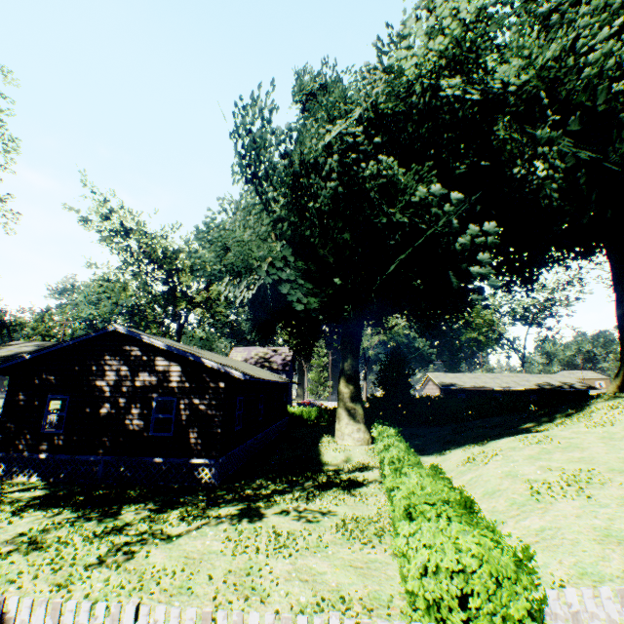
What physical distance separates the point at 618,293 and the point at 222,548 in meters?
24.1

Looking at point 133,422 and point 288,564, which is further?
point 133,422

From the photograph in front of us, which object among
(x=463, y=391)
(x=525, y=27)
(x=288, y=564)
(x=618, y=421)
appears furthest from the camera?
(x=463, y=391)

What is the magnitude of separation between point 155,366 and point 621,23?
27.0 m

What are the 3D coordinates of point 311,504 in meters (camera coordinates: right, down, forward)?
(-0.02, 6.88, 11.15)

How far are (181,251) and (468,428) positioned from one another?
33684mm

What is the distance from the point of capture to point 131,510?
10.4 metres

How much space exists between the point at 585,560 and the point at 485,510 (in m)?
2.89

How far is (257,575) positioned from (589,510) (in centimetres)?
827

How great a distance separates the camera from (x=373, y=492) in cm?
1250

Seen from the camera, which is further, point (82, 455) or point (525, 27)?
point (525, 27)

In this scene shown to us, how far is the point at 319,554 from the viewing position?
7742mm

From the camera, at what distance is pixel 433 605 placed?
4.04 metres

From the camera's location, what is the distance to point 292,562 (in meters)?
7.45

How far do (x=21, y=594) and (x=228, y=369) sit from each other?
812 centimetres

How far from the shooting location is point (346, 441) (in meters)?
20.7

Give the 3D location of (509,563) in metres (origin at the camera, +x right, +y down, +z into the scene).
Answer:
(2.42, 3.08, 3.82)

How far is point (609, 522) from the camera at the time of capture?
7.30 meters

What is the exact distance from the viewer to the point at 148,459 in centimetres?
1315

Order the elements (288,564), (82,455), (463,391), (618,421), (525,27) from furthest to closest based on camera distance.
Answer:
(463,391) > (525,27) > (618,421) > (82,455) > (288,564)

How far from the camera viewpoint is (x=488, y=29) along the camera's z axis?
12.4 meters

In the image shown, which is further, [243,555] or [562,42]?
[562,42]

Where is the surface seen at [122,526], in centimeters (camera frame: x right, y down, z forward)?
(-560, 632, 922)
